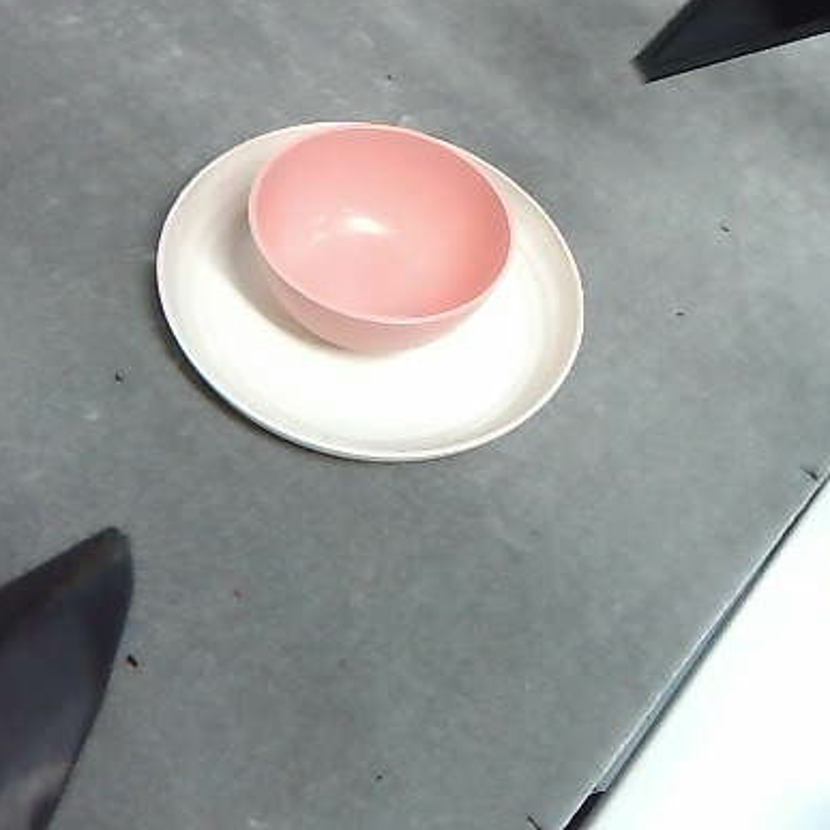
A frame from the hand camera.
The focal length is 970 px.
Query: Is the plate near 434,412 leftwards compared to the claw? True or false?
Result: true
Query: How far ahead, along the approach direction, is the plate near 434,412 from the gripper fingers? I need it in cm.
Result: 29.6
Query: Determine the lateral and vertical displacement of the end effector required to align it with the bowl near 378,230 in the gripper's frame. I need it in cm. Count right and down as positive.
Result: (-5.8, 6.2)
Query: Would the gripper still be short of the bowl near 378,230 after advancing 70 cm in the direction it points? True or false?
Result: false
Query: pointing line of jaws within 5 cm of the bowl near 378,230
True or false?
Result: false
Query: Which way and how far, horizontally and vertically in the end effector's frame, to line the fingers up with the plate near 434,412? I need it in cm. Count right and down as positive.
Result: (-2.7, 12.6)
